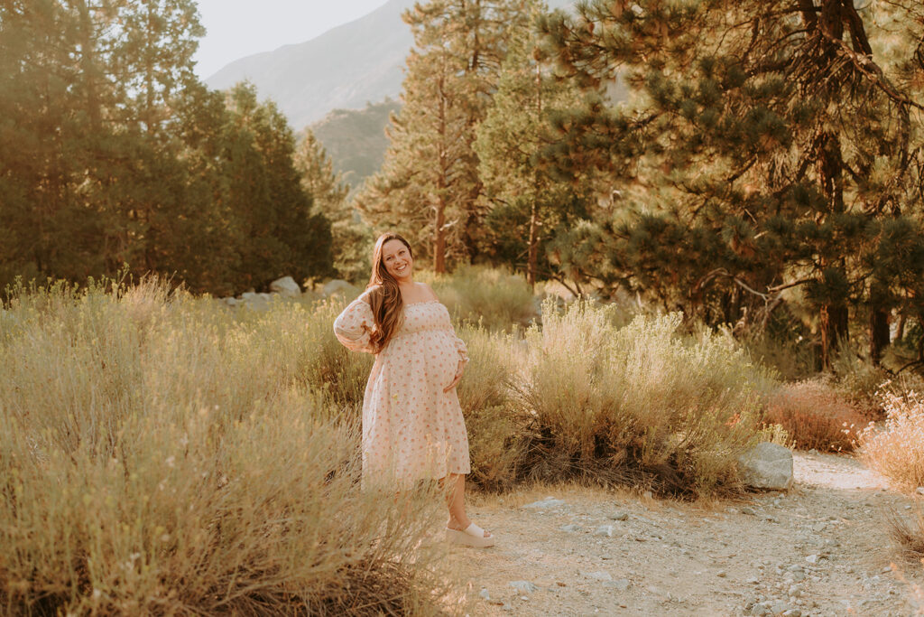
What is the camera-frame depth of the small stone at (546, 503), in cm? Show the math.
Opposite edges: (523, 508), (563, 500)
Real size across the view ≈ 30.8 cm
Size in pixels = √((563 − 523)² + (508 − 500)²) = 41 px
Focal length ≈ 640 px
Depth = focal length × real size / size in pixels = 640 × 30.8 / 41 = 480.8 cm
